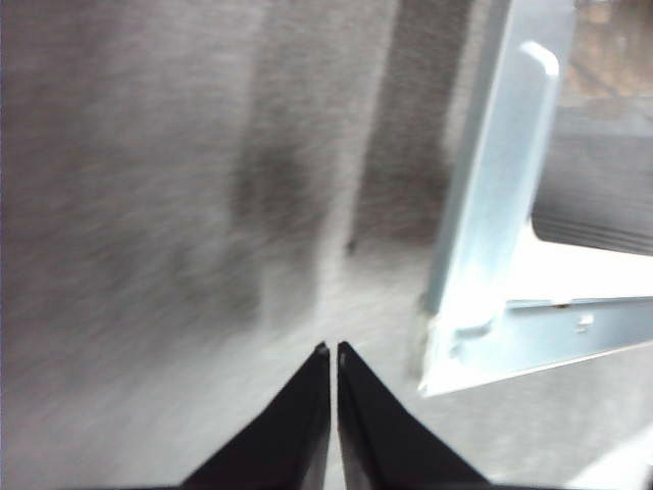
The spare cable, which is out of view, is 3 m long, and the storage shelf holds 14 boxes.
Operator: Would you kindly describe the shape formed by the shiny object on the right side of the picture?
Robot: Its straight edges meet at a corner, forming a rough L shape.
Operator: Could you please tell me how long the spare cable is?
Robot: 3 m
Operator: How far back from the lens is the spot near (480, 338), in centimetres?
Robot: about 12.3 centimetres
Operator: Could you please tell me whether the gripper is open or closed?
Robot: Almost fully closed
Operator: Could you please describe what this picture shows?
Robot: Two black gripper fingers point up from the bottom edge over a mottled grey surface, with the corner of a shiny silvery frame on the right.
